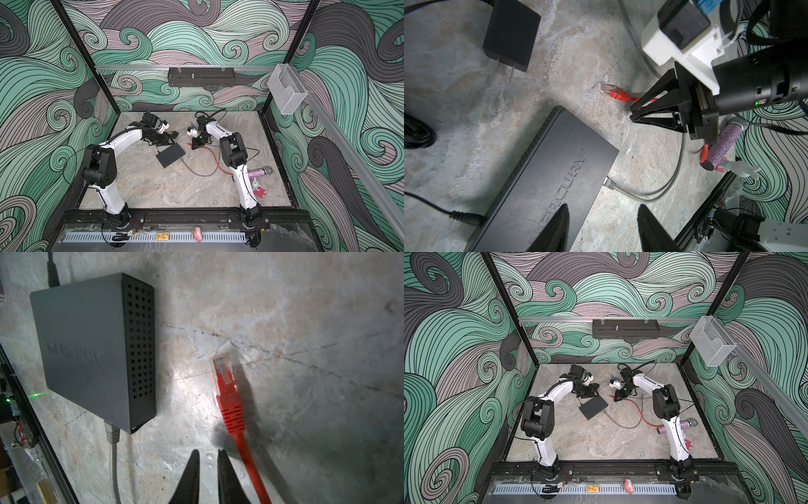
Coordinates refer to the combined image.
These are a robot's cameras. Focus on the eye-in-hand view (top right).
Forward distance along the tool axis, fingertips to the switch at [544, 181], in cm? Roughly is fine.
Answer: About 5 centimeters.
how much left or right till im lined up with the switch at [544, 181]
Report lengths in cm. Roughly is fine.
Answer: Left: 6 centimeters.
